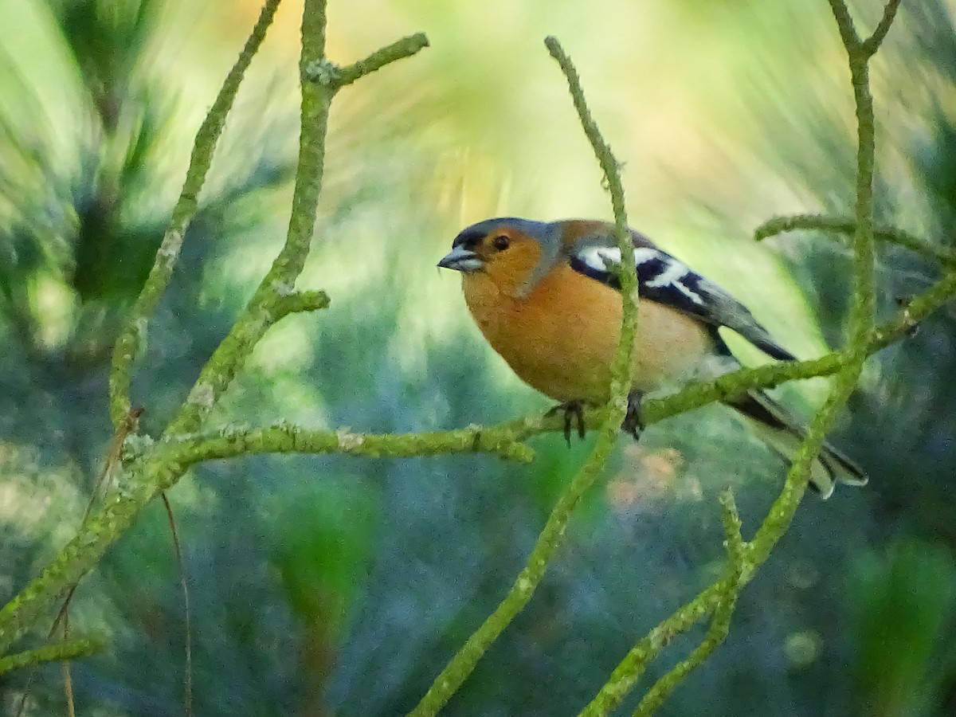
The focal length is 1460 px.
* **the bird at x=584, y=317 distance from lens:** 41.6 cm
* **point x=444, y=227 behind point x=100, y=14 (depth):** 7.8 cm
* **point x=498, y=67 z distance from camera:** 45.1 cm
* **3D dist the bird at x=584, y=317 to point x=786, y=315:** 6.1 cm
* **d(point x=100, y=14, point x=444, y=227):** 12.1 cm
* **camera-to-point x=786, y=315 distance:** 38.1 cm
